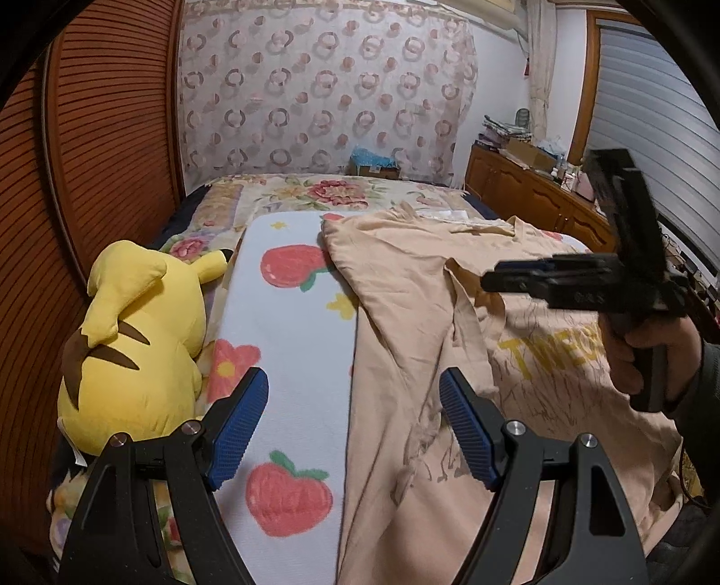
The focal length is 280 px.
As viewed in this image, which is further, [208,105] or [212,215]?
[208,105]

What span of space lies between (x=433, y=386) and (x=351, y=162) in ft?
6.631

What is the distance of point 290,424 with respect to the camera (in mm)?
158

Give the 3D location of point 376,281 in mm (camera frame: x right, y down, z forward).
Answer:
(23, -20, 261)

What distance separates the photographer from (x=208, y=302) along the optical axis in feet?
1.735

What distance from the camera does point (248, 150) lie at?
67.86 inches

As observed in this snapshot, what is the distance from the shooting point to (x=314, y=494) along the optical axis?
127mm

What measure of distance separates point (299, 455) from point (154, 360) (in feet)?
0.959

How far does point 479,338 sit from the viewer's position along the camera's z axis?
0.220m

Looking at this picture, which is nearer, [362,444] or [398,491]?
[398,491]

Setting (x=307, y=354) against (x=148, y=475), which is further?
(x=307, y=354)

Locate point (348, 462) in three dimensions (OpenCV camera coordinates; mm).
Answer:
(-2, 92, 142)

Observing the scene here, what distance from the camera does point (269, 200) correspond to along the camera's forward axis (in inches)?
41.37

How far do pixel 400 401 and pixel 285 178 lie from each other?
52.58 inches

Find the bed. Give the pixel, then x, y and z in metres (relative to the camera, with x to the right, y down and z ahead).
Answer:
(288, 188), at (-0.287, -0.515, 1.167)

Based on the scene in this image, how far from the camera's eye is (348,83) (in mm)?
1519

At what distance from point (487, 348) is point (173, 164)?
1286mm

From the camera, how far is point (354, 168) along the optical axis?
1827 mm
